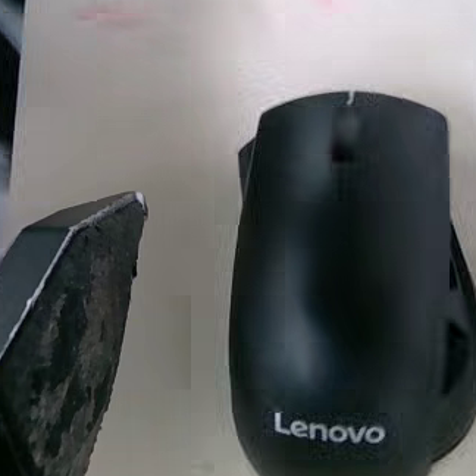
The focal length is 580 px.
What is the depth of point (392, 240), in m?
0.141
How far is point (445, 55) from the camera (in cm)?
19.9
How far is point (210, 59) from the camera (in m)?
0.217
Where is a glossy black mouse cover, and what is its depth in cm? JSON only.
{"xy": [359, 347], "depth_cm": 12.8}
